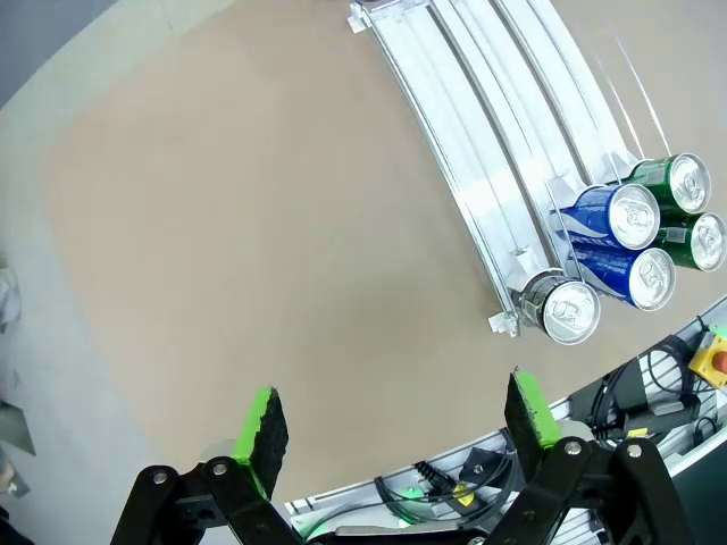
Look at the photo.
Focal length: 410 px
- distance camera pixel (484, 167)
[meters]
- About 0.404 meters from the camera.
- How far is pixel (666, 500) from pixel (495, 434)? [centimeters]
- ~58.4 centimeters
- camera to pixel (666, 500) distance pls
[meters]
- I'd estimate 0.065 meters.
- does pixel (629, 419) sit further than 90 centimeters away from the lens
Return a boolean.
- False
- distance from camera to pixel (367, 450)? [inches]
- Close to 18.1 inches.
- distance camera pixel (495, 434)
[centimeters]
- Around 59.6 centimeters.
